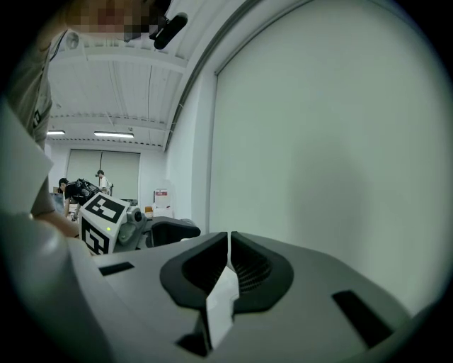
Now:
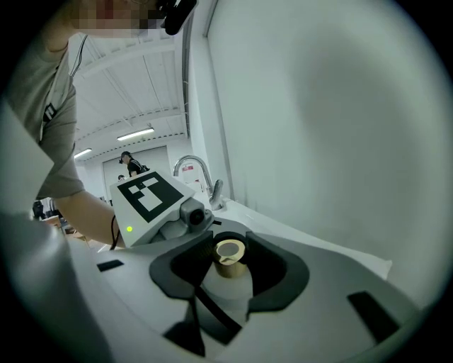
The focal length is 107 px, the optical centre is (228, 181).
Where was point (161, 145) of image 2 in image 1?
[135, 151]
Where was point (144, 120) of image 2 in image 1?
[127, 124]
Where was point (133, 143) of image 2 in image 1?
[107, 140]
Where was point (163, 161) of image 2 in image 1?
[133, 169]
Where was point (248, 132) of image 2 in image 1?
[233, 205]
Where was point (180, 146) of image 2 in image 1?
[154, 158]
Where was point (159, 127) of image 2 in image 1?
[139, 136]
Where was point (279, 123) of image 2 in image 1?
[258, 217]
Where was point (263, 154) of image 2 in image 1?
[241, 227]
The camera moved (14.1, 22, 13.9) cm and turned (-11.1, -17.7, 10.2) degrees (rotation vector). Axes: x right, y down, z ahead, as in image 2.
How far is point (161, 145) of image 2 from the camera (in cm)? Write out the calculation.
Same point in image 1: (135, 151)
Lens distortion: too large to triangulate
Depth ≈ 428.9 cm
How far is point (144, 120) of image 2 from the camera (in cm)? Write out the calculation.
Same point in image 1: (127, 124)
Lens distortion: too large to triangulate
Depth ≈ 231.6 cm
